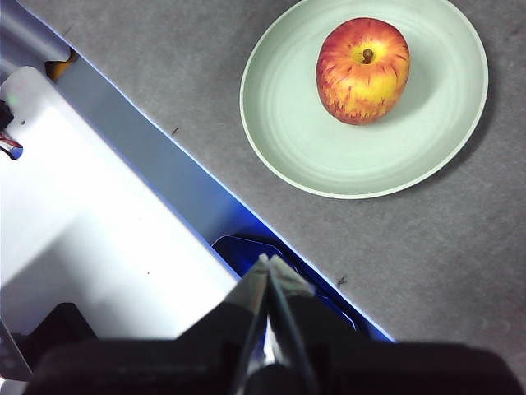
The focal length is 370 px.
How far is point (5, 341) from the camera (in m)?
0.309
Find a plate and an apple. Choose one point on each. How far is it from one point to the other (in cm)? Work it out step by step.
Plate: at (331, 158), depth ~ 32.1 cm
Apple: at (364, 59), depth ~ 26.8 cm
Difference in the image plane ~ 6.7 cm
Depth difference = 32.1 - 26.8 = 5.3 cm
Distance = sqrt(difference in the image plane**2 + depth difference**2) = sqrt(6.7**2 + 5.3**2) = 8.5 cm
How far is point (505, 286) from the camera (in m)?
0.265
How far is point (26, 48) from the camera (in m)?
1.321
